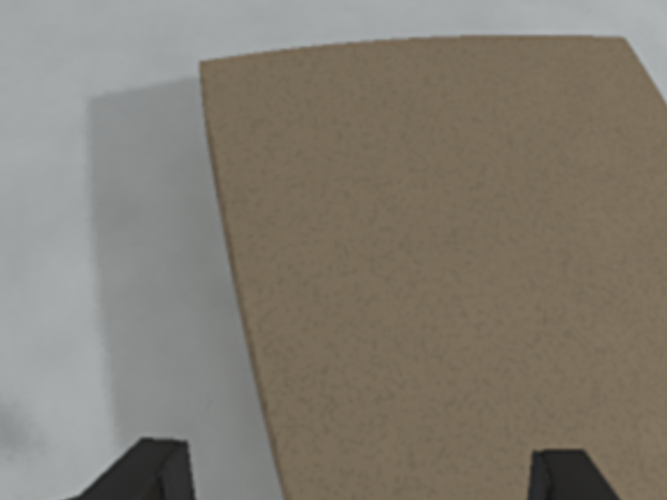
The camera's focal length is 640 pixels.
Tell me the distance from the viewpoint to the box at 491,331. (Unit: centimeters) 20 centimetres
Am I right that the point at 15,384 is closer to the camera than the point at 284,5, or not? Yes
Find the distance between the point at 445,43 and the camera. (Unit: centimeters) 27 centimetres
How far from the camera would you say the point at 84,401 is, in centimeters? 23 centimetres
